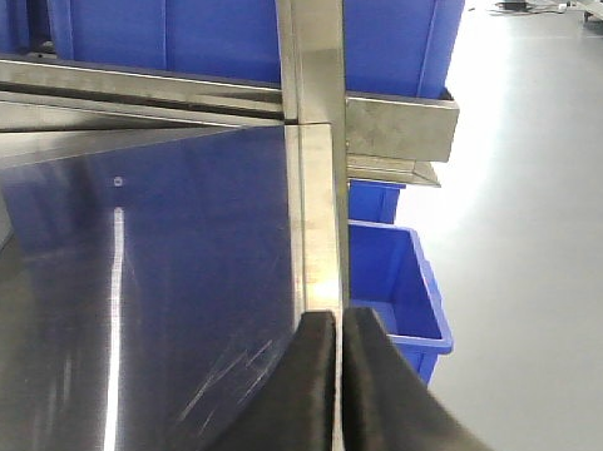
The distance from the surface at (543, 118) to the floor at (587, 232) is 0.998m.
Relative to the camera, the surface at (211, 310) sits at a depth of 0.379m.
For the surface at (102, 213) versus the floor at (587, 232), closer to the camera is the surface at (102, 213).
